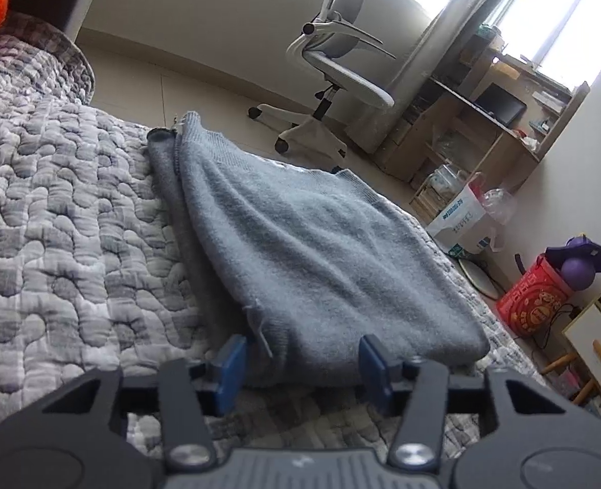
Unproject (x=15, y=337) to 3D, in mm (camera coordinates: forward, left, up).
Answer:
(129, 125, -40)

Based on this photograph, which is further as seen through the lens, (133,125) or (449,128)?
(449,128)

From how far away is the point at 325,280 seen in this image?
25.3 centimetres

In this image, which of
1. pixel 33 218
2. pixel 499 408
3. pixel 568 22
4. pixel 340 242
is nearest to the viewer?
pixel 499 408

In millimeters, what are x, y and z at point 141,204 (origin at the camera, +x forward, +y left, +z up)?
(251, 112, 29)

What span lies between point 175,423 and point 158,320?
129mm

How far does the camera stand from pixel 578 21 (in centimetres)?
171.7

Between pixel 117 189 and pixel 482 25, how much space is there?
2.814 meters

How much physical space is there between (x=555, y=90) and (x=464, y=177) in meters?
0.831

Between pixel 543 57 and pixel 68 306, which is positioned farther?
pixel 543 57

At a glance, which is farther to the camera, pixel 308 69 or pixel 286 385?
pixel 308 69

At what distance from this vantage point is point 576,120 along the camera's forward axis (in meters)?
1.624

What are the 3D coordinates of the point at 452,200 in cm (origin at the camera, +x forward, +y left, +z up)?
(190.7, -80.5, 23.5)

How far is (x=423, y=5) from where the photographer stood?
2.071 m

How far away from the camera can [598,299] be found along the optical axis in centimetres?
124.3

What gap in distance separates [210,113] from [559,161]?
1824 millimetres

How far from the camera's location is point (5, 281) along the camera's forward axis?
5.62 inches

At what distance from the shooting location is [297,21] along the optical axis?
193.2 cm

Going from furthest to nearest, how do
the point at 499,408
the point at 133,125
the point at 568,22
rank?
the point at 568,22 > the point at 133,125 > the point at 499,408

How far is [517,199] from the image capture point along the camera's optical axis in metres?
1.915

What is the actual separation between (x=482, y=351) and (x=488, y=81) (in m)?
2.594

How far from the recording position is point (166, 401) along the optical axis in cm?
7.7

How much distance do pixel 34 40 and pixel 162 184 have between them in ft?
1.302
